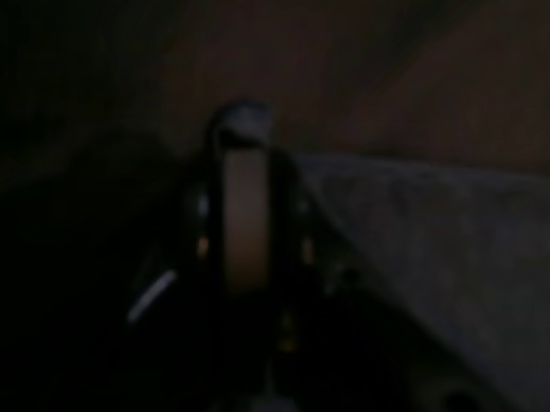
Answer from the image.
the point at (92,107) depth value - 149 mm.
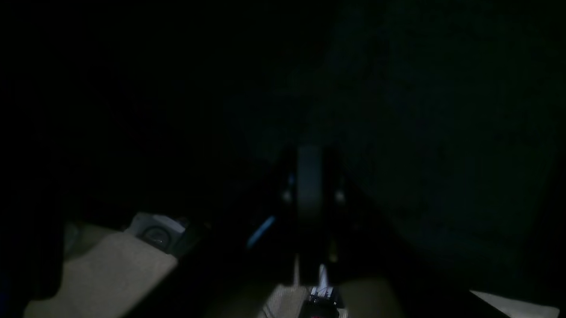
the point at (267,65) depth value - 141 mm.
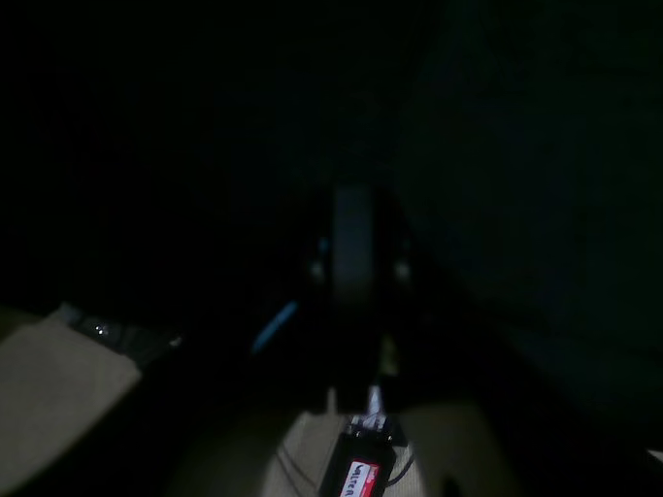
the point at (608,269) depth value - 152 mm.
